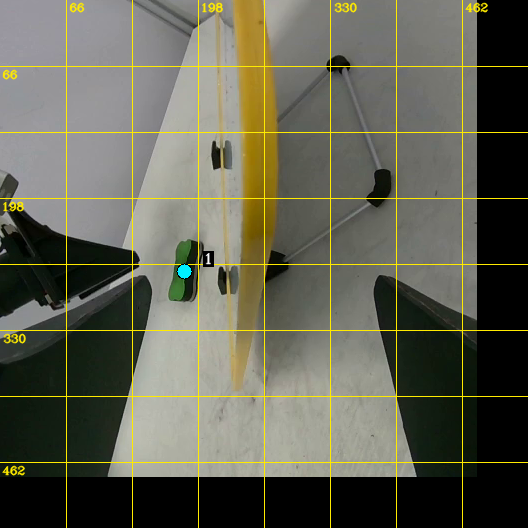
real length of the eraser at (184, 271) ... 72 millimetres
